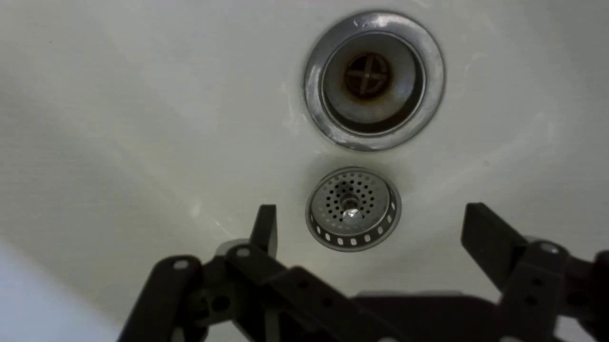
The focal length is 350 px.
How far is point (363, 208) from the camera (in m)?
0.319
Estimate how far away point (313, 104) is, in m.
0.296
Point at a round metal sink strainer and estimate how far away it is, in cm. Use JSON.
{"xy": [354, 204], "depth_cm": 31.6}
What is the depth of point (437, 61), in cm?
27.6
